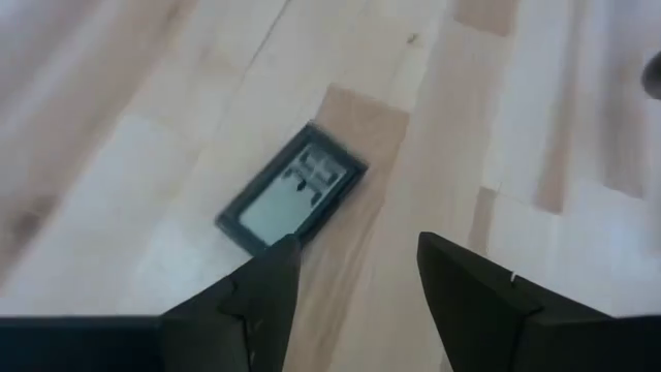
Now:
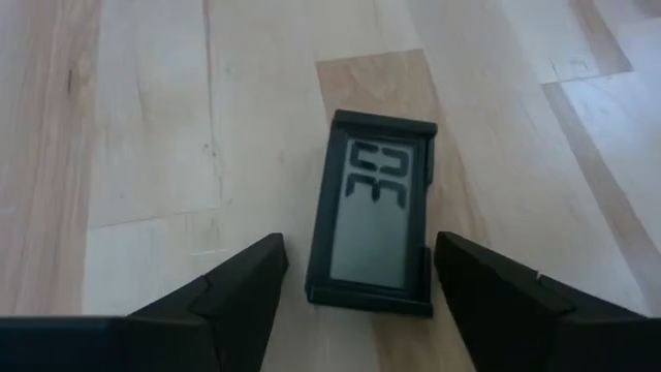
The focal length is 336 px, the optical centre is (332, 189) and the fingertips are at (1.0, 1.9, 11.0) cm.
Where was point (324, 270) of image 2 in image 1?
[235, 215]
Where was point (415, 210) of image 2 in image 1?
[317, 212]
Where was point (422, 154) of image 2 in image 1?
[347, 179]
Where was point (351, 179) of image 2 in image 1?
[292, 169]
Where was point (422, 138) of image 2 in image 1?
[354, 169]
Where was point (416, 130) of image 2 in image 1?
[350, 163]
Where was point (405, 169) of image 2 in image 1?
[330, 182]
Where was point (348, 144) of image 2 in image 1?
[307, 146]
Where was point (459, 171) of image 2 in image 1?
[375, 210]
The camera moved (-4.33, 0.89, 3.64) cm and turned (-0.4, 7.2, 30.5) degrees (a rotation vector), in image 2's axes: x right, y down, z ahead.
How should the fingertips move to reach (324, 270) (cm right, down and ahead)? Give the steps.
Match in image 1: (235, 215)
Lens distortion: small
Corrected for the turn = (235, 215) rotated by (0.4, -7.2, -30.5) degrees = (217, 273)
Shift in x = 217 - 324 = -107 px
Pixels from centre = 217 - 332 = -115 px
Depth = (focal length * move right - pixels from centre * move ahead) / shift = (336 * (-4.33) - (-115) * 3.64) / (-107) = (-1454.88 - (-418.6)) / (-107) = -1036.28 / (-107) = 9.7 cm
Right of the camera = (x - centre x) * depth / focal length = (324 - 332) * 9.7 / 336 = -0.2 cm
Down from the camera = (y - centre y) * depth / focal length = (270 - 189) * 9.7 / 336 = 2.3 cm
Offset = (right, down, depth) - fingertips = (-0.2, 2.3, 9.7) - (1.0, 1.9, 11.0) = (-1.2, 0.4, -1.3) cm
Would the fingertips close on that exact spot? yes
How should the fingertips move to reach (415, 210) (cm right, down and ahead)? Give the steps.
Match in image 1: (317, 212)
Lens distortion: small
Corrected for the turn = (317, 212) rotated by (0.4, -7.2, -30.5) degrees = (290, 226)
Shift in x = 290 - 415 = -125 px
Pixels from centre = 290 - 332 = -42 px
Depth = (focal length * move right - pixels from centre * move ahead) / shift = (336 * (-4.33) - (-42) * 3.64) / (-125) = (-1454.88 - (-152.88)) / (-125) = -1302 / (-125) = 10.4 cm
Right of the camera = (x - centre x) * depth / focal length = (415 - 332) * 10.4 / 336 = 2.6 cm
Down from the camera = (y - centre y) * depth / focal length = (210 - 189) * 10.4 / 336 = 0.7 cm
Offset = (right, down, depth) - fingertips = (2.6, 0.7, 10.4) - (1.0, 1.9, 11.0) = (1.6, -1.2, -0.6) cm
Would the fingertips close on that exact spot? maybe
